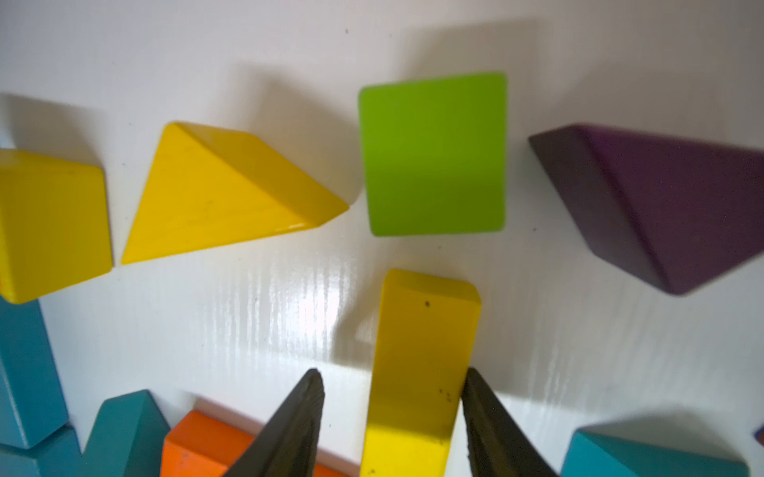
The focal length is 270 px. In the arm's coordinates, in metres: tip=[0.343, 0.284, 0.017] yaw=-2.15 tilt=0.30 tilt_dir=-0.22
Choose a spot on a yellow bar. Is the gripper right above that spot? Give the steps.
Yellow bar: at (425, 326)
Spot straight below the gripper: (389, 386)
Gap right in the picture ≈ 0.012 m
Gap up in the picture ≈ 0.027 m
Picture right, in the arm's axes = (cos(yaw), sin(yaw)) = (cos(-2.15), sin(-2.15)) = (-0.547, -0.837)
Picture up, in the arm's axes = (-sin(yaw), cos(yaw)) = (0.837, -0.547)
Move = gap right × picture right + gap up × picture up = 0.012 × (-0.547, -0.837) + 0.027 × (0.837, -0.547) = (0.016, -0.025) m
Target = tip + move = (0.343, 0.284) + (0.016, -0.025) = (0.359, 0.259) m
Length of the move = √(0.016² + (-0.025)²) = 0.030 m
Lined up (within 0.02 m)? 0.030 ≥ 0.02, so no
